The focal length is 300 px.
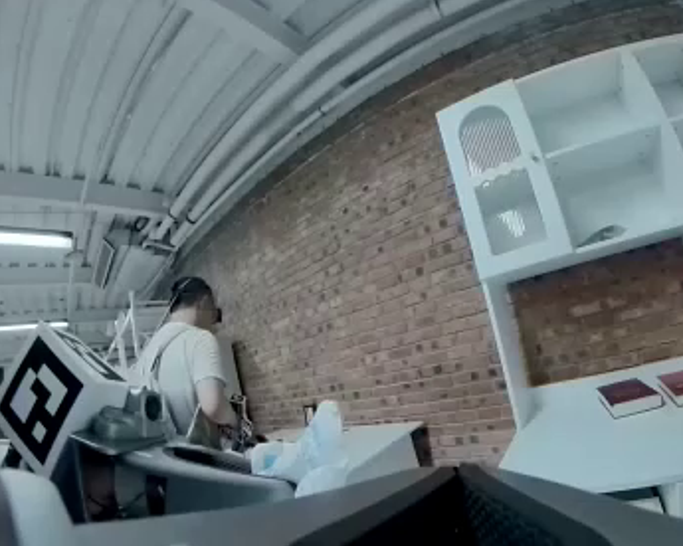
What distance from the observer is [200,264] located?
3.090 meters

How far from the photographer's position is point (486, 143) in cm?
87.5

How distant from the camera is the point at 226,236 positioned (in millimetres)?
2709

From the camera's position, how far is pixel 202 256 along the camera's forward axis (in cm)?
306.3

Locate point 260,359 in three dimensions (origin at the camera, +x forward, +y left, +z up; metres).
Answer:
(2.248, 0.616, -0.610)

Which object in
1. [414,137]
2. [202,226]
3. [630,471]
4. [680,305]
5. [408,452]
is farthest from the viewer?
[202,226]

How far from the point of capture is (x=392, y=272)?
1.457m

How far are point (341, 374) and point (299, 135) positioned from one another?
1538 mm

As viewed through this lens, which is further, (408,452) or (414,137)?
(414,137)

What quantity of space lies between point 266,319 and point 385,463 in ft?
4.611

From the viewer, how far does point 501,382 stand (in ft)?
3.384

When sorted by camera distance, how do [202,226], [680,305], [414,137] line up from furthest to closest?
[202,226] → [414,137] → [680,305]

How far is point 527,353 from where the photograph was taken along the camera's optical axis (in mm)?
971

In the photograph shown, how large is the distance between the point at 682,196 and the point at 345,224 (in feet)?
5.003

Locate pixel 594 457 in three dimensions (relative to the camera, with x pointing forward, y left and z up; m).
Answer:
(0.398, -0.511, -0.398)

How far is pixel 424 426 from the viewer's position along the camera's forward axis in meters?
1.265

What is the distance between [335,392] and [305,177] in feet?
4.398

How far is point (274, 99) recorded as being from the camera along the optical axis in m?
1.605

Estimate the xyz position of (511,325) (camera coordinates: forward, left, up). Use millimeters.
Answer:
(940, -603, -182)

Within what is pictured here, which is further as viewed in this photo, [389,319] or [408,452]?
[389,319]

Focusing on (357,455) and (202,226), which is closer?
(357,455)

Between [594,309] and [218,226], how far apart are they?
2.910m

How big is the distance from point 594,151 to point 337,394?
5.519 ft
